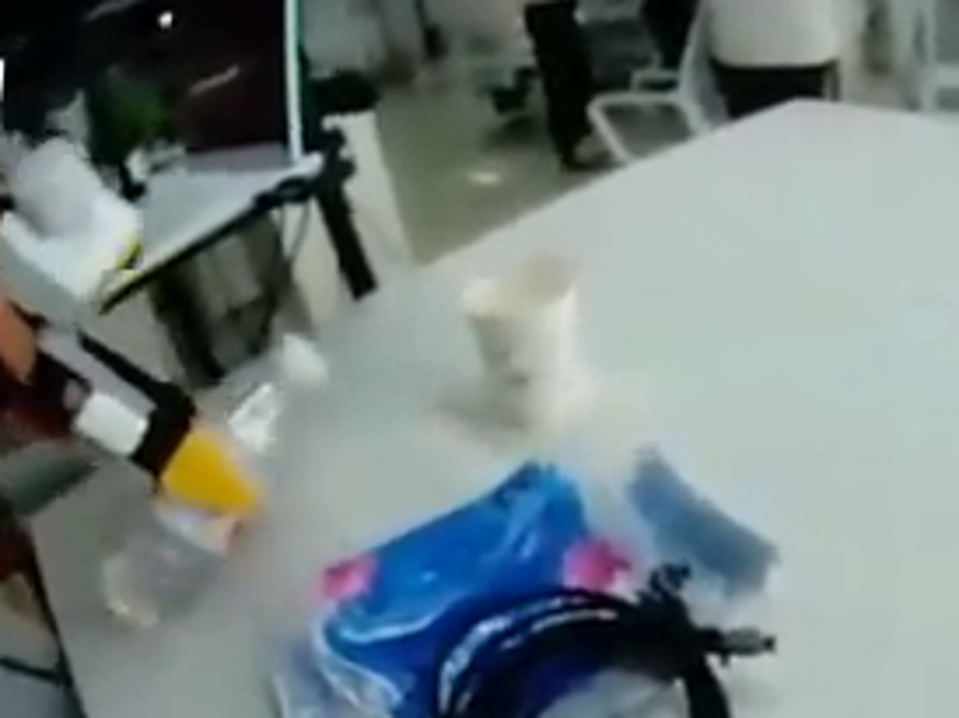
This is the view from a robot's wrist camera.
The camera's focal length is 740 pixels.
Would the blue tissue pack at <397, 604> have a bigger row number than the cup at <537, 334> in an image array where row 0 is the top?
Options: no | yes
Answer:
yes
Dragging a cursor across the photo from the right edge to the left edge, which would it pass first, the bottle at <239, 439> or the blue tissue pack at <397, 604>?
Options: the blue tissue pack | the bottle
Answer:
the blue tissue pack
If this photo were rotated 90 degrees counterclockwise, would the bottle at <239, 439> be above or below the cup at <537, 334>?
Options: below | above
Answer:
below
